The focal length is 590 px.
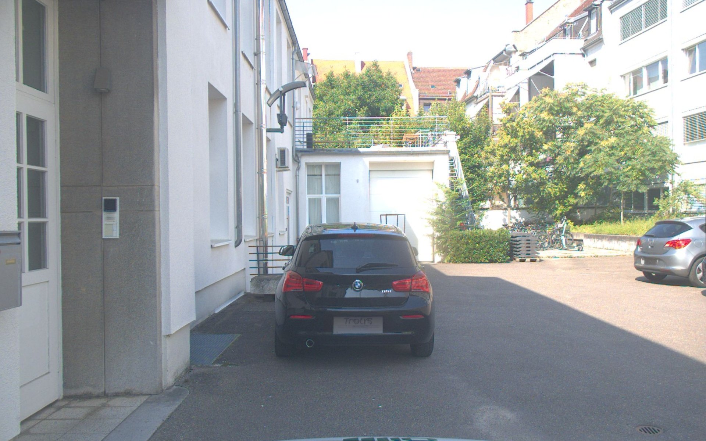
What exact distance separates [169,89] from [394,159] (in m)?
17.1

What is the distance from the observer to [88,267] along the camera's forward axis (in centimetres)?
496

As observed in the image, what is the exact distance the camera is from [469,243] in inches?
796

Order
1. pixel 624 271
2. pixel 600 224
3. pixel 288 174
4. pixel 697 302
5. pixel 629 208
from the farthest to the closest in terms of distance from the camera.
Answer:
pixel 629 208 → pixel 600 224 → pixel 288 174 → pixel 624 271 → pixel 697 302

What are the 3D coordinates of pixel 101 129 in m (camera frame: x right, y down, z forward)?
(-2.15, -0.70, 4.97)

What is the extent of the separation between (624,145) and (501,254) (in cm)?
1043

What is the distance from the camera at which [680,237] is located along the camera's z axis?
12.9 metres

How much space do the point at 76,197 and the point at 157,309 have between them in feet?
3.66

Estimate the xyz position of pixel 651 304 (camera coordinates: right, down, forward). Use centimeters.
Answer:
(511, 146, 1037)

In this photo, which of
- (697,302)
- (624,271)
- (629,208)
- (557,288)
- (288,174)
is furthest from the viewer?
(629,208)

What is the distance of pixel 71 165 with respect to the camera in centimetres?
496

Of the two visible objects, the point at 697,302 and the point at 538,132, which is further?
the point at 538,132

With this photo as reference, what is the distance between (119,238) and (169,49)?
1623mm

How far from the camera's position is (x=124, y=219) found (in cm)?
502

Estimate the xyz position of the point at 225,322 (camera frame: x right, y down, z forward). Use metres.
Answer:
(-1.95, 1.46, 8.66)

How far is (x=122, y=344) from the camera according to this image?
5026mm

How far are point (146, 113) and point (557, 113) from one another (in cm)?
2737

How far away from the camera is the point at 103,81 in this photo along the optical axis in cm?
489

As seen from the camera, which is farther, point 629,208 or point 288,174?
point 629,208

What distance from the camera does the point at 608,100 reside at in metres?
29.1

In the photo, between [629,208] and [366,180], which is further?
[629,208]

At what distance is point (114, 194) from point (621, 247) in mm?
22417

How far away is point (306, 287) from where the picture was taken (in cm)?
600
